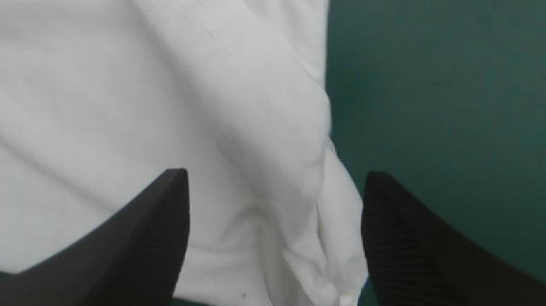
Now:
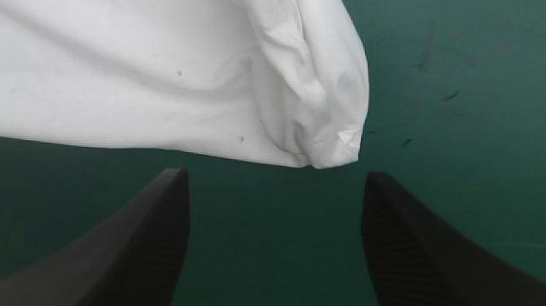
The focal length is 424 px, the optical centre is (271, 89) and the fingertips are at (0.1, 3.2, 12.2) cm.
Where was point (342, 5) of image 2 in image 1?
[353, 186]
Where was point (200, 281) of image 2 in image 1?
out of view
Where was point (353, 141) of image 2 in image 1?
[352, 303]
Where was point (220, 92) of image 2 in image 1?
[228, 248]
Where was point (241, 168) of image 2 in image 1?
out of view
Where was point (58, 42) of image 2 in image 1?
[67, 186]
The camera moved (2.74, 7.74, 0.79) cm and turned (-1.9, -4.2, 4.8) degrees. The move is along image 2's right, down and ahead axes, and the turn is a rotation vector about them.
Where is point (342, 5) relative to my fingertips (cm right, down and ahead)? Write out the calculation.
In image 1: (353, 186)
Lens distortion: small
Without the rotation = (353, 186) rotated by (1.9, 4.2, -4.8) degrees = (392, 164)
Shift in y = 164 − 5 = 159 px
Pixels from centre = 164 − 89 = 75 px
Depth = (focal length × move down − pixels from centre × move ahead) / shift = (424 × 7.74 − 75 × 0.79) / 159 = (3281.76 − 59.25) / 159 = 3222.51 / 159 = 20.3 cm
Right of the camera = (x − centre x) × depth / focal length = (342 − 271) × 20.3 / 424 = 3.4 cm
Down from the camera = (y − centre y) × depth / focal length = (5 − 89) × 20.3 / 424 = -4.0 cm
From the fingertips = (right, down, depth) − fingertips = (3.4, -4.0, 20.3) − (0.1, 3.2, 12.2) = (3.3, -7.2, 8.1) cm
Between the fingers? no
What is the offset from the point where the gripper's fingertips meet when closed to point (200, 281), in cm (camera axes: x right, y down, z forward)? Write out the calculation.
In image 1: out of view, so can't triangulate
Estimated depth ≈ 25.1 cm
Right of the camera = (x − centre x) × depth / focal length = (200 − 271) × 25.1 / 424 = -4.2 cm
Down from the camera = (y − centre y) × depth / focal length = (281 − 89) × 25.1 / 424 = 11.4 cm
From the fingertips = (right, down, depth) − fingertips = (-4.2, 11.4, 25.1) − (0.1, 3.2, 12.2) = (-4.3, 8.2, 12.9) cm
Between the fingers? no
